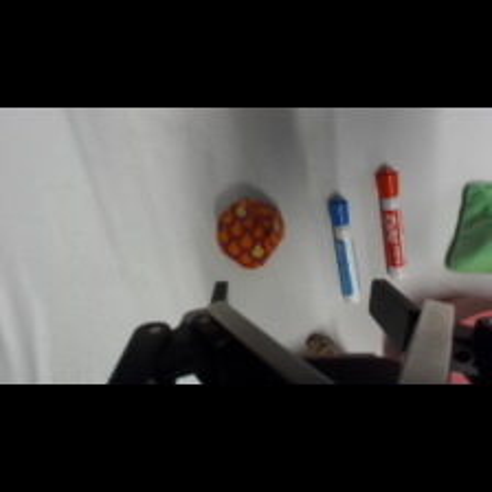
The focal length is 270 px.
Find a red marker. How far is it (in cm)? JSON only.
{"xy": [389, 218], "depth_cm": 27.8}
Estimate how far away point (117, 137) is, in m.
0.270
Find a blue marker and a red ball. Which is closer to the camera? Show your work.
Blue marker: at (343, 247), depth ≈ 28.8 cm
Red ball: at (251, 231), depth ≈ 24.6 cm
Depths: 24.6 < 28.8
Closer to the camera: red ball
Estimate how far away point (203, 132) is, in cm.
26.8
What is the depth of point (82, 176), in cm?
28.2
